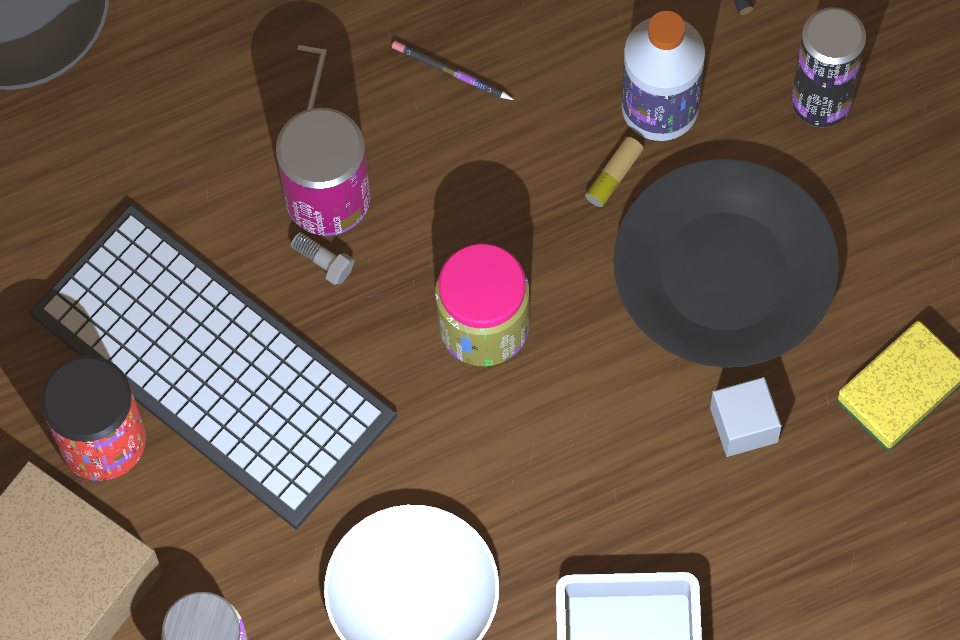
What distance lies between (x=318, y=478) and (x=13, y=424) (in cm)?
26.6

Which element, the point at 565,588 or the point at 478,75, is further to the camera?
the point at 478,75

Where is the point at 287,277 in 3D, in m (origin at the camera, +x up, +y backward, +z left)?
(0.036, -2.755, 0.165)

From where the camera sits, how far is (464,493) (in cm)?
268.2

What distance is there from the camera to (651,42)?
2.67m

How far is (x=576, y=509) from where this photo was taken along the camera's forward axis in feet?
8.78

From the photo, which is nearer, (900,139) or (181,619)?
(181,619)

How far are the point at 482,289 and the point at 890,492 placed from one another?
0.38 m

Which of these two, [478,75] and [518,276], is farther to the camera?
[478,75]

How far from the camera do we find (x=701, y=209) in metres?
2.77

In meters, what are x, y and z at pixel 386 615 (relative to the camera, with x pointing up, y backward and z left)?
(-0.243, -2.641, 0.077)

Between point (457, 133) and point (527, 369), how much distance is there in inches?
8.97

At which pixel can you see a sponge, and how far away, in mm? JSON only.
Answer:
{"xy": [902, 385], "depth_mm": 2684}

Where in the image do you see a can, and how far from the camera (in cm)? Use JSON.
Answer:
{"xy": [828, 66], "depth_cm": 268.0}

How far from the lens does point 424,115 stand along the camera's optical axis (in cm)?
280.8

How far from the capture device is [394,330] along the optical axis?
2.74 m

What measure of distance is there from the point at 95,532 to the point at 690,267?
55.6cm

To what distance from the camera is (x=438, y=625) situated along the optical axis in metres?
2.64

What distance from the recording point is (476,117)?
9.207ft
